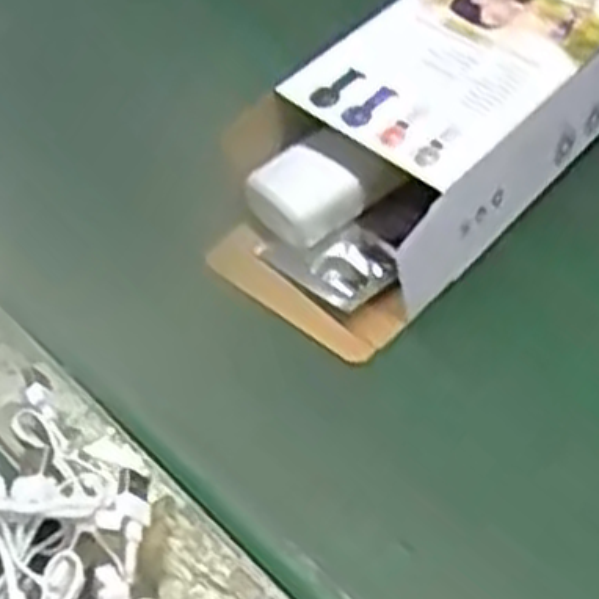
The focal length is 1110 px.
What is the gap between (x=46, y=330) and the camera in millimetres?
483

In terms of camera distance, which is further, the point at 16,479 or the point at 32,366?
the point at 32,366

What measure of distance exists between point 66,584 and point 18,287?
17.2 cm

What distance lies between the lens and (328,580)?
1.349 feet

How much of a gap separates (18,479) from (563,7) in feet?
1.096

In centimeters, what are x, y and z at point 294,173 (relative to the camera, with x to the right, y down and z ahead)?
(-0.2, -5.6, 50.1)

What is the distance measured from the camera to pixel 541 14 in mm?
535

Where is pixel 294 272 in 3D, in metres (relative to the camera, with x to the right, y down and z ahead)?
(-0.002, -0.012, 0.499)

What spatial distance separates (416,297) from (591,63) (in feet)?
0.456

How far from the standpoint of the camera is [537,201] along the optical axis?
0.523m

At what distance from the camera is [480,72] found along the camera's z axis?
0.516 m

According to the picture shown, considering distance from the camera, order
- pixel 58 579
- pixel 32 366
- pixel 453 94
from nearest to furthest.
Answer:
pixel 58 579 < pixel 32 366 < pixel 453 94

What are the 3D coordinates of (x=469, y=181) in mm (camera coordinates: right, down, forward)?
(73, -50, 482)

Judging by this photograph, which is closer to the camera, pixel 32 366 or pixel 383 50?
pixel 32 366

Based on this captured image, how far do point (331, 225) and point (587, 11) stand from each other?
0.527 ft

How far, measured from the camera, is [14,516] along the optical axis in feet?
1.297

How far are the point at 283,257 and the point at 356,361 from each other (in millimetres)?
67

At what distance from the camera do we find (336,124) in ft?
1.632

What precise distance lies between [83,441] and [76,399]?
2.1cm

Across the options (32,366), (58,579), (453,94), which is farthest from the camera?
(453,94)

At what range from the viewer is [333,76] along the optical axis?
1.685 feet

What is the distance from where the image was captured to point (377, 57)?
0.520m
